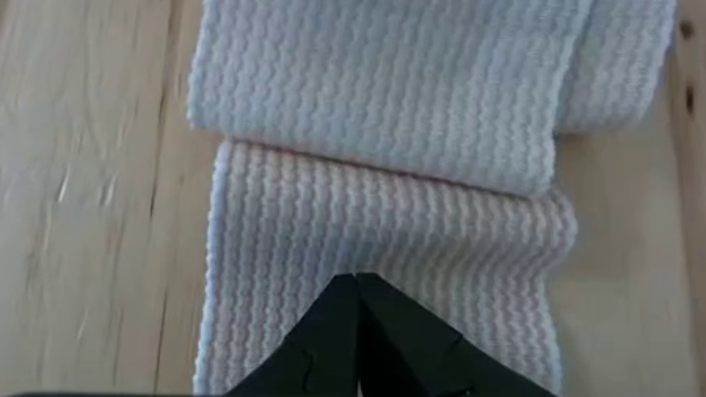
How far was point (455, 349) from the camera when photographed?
72 millimetres

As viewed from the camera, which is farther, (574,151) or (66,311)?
(574,151)

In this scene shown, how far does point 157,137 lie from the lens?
0.382 ft

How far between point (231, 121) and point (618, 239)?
94 millimetres

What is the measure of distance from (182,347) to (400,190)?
2.24 inches

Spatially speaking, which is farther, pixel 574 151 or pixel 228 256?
pixel 574 151

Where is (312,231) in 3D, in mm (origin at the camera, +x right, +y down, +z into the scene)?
(-8, 7, 105)

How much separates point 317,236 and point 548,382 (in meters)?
0.059

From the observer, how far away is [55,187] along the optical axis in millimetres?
109

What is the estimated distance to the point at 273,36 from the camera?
0.105m

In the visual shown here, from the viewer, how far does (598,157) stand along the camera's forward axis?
13.2 centimetres

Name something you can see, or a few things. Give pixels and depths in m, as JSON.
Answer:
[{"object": "bandage", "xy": [394, 206], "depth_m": 0.107}]

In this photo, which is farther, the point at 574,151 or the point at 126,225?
the point at 574,151

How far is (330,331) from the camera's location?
0.076m

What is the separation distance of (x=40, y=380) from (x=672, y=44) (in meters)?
0.176

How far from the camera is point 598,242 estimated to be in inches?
4.94

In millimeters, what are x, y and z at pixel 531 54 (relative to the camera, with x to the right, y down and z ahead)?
(38, -31, 113)

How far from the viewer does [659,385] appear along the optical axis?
0.118 m
